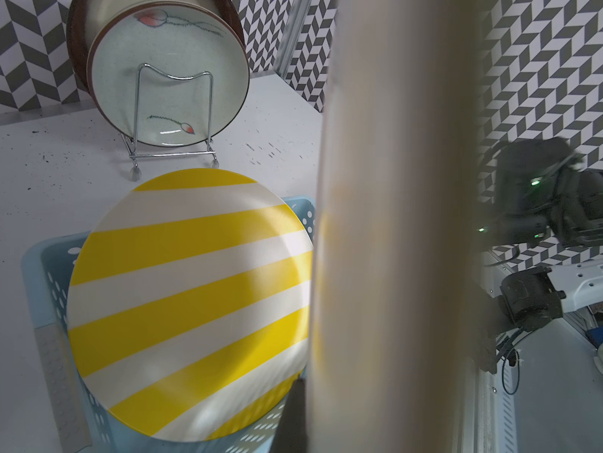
Query: How much farther than the flowered plate at pixel 167,84 is the spot at pixel 290,168 from the camera, in centimetres?
Result: 22.5
Query: Please report the distance between the lens and the spot at pixel 34,176. (in centimetres)
Result: 30.5
Query: Determine whether the spot at pixel 230,108 is positioned farther from the camera than the spot at pixel 546,15.
Result: no
Query: the depth at the spot at pixel 208,93, in centimetres?
Result: 35.3
Query: Where along the depth axis is the spot at pixel 26,182, counting from the camera, in centimetres?
Result: 29.8
